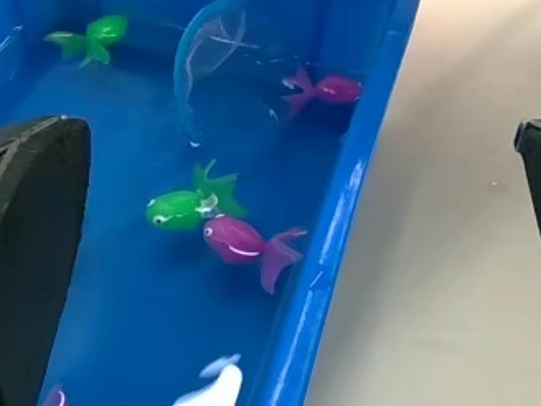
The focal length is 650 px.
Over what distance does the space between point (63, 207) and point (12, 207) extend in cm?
2.1

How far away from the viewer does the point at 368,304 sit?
238 mm

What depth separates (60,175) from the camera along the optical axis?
83mm

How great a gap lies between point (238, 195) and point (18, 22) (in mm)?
136

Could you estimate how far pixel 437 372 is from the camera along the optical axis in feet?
0.728

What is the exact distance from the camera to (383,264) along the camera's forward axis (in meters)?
0.251

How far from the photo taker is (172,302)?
0.221 m

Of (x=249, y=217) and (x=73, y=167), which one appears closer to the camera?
(x=73, y=167)

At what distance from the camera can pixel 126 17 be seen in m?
0.307

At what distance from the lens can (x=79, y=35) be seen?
1.039ft

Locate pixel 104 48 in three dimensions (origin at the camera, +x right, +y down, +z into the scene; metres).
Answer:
(-0.081, -0.075, 0.314)

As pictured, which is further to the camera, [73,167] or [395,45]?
[395,45]

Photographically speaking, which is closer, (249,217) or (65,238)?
(65,238)

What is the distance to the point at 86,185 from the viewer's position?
107 millimetres

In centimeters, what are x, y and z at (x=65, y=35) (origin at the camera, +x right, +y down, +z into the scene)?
(-10.0, -8.2, 31.4)

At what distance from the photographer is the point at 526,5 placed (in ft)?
1.328

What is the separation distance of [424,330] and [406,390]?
2.5 centimetres

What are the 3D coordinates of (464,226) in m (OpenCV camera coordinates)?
(0.080, 0.010, 0.270)

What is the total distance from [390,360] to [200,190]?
9.3cm

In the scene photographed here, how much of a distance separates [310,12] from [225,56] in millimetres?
48

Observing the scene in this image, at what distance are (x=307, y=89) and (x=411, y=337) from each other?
4.83 inches
